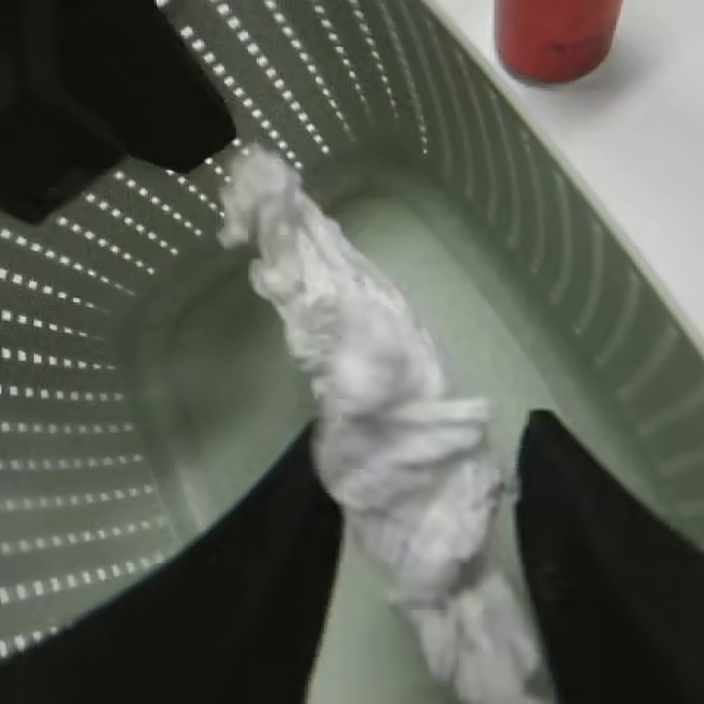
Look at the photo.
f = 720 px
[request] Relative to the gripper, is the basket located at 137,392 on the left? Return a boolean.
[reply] True
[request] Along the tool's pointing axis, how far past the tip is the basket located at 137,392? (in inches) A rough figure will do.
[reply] Still 6 inches.
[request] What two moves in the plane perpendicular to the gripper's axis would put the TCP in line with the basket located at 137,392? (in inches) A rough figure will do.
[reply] Move the gripper 4 inches to the left and 3 inches down.
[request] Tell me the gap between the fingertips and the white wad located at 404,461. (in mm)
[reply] 14 millimetres in a straight line.
